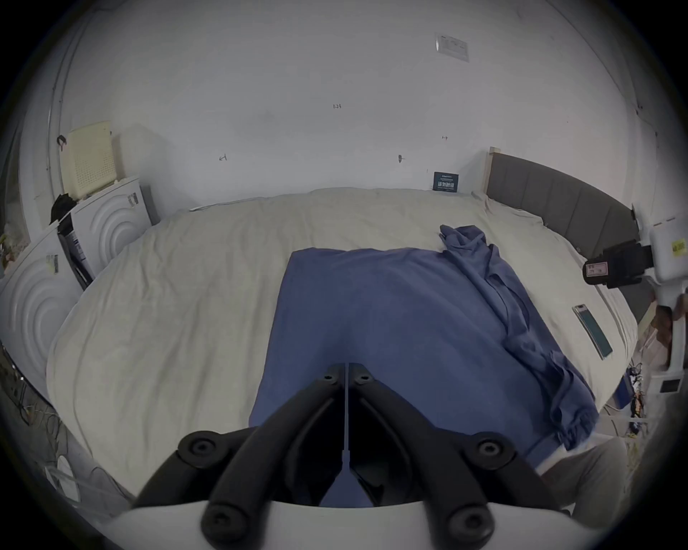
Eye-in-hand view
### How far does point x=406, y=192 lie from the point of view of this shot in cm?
94.5 centimetres

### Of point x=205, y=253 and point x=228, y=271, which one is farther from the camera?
point x=205, y=253

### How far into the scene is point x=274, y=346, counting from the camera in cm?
26.6 centimetres

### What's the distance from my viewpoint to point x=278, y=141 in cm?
87.8 centimetres

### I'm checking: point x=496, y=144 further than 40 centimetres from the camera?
yes

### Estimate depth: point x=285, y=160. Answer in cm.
94.1 centimetres

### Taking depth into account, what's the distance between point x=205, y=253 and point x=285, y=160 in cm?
71.5 centimetres

